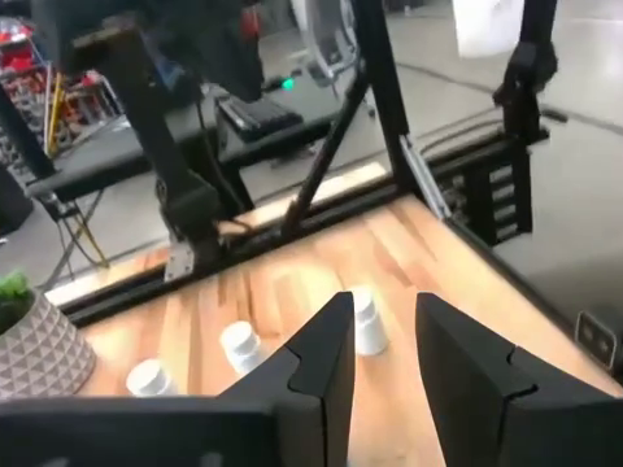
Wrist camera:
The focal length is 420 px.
Prompt: how much further is pixel column 61, row 339 than pixel column 78, row 38 from the cam
Answer in a sentence.
Response: It's 17.8 cm deeper.

Prompt: Can you tell how far pixel column 373, row 77 is from the camera? Answer in a sentence.
Response: The camera is 60.1 cm from pixel column 373, row 77.

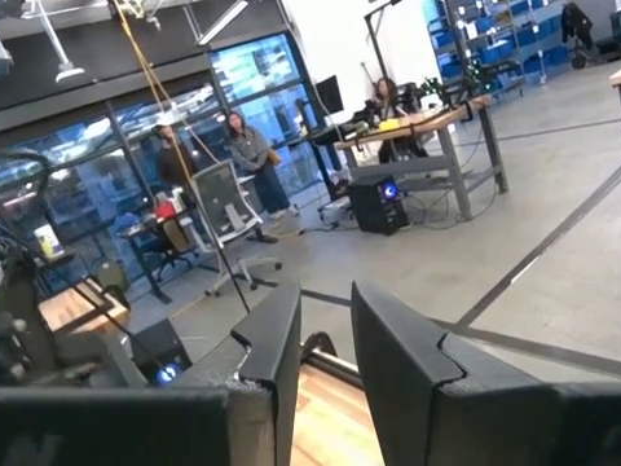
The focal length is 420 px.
Prompt: how much further is pixel column 305, row 171 than pixel column 373, row 394 from the cam
Answer in a sentence.
Response: It's 524.0 cm deeper.

Prompt: Can you tell how far pixel column 368, row 61 is from the camera? Answer in a sentence.
Response: The camera is 465.0 cm from pixel column 368, row 61.

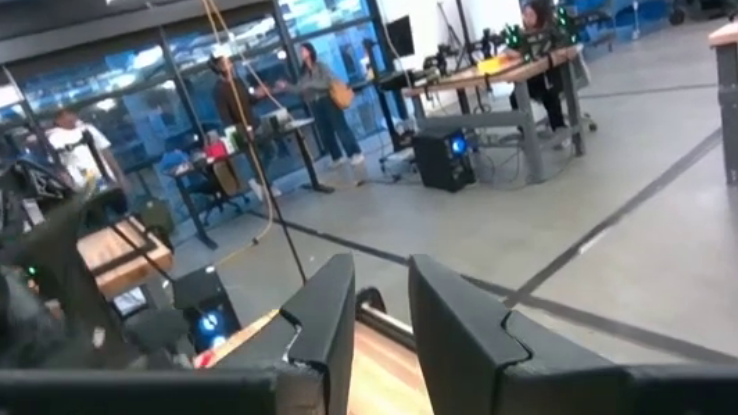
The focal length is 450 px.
Prompt: how much further is pixel column 598, row 178 than pixel column 405, row 408 from the cam
Answer in a sentence.
Response: It's 257.1 cm deeper.

Prompt: Can you tell how far pixel column 622, row 232 is from the camera? Answer in a sentence.
Response: The camera is 246.2 cm from pixel column 622, row 232.

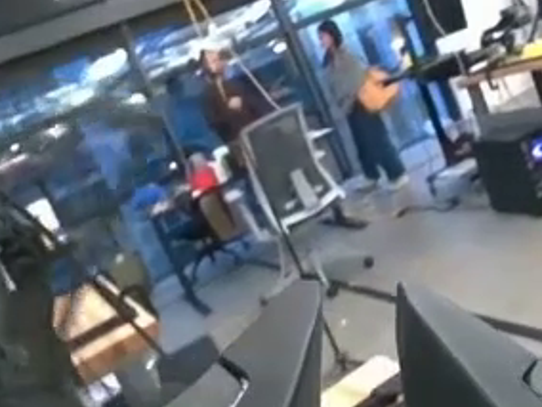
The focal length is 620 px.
Prompt: how much further is pixel column 382, row 159 than pixel column 500, row 308 from the cam
Answer in a sentence.
Response: It's 208.6 cm deeper.

Prompt: Can you tell how far pixel column 411, row 216 is from the camera? Answer in a sentence.
Response: The camera is 447.0 cm from pixel column 411, row 216.

